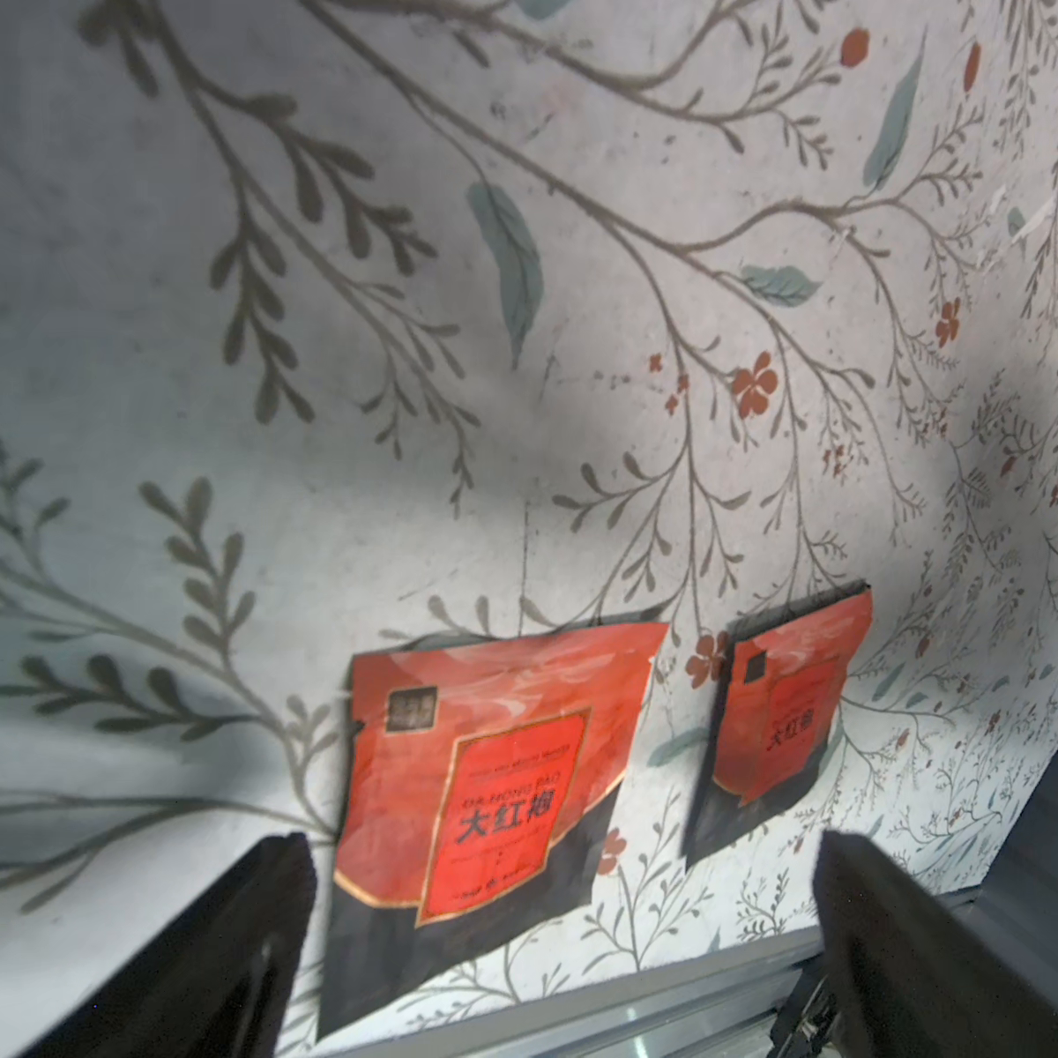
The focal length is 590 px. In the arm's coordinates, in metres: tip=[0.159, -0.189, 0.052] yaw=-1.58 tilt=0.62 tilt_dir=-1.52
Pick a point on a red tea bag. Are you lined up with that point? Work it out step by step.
Red tea bag: pixel (488, 786)
Where the gripper would land, going straight down: (451, 721)
Gap right in the image ~ 0.006 m
Gap up in the image ~ -0.020 m
Image right, in the arm's axes = (cos(yaw), sin(yaw)) = (cos(-1.58), sin(-1.58)) = (-0.009, -1.000)
Image up, in the arm's axes = (-sin(yaw), cos(yaw)) = (1.000, -0.009)
Move = gap right * image right + gap up * image up = 0.006 * (-0.009, -1.000) + (-0.020) * (1.000, -0.009) = (-0.020, -0.006) m
Target = tip + move = (0.159, -0.189) + (-0.020, -0.006) = (0.139, -0.195) m
Distance to move = sqrt((-0.020)**2 + (-0.006)**2) = 0.021 m
Lined up (within 0.02 m)? 0.021 >= 0.02, so no
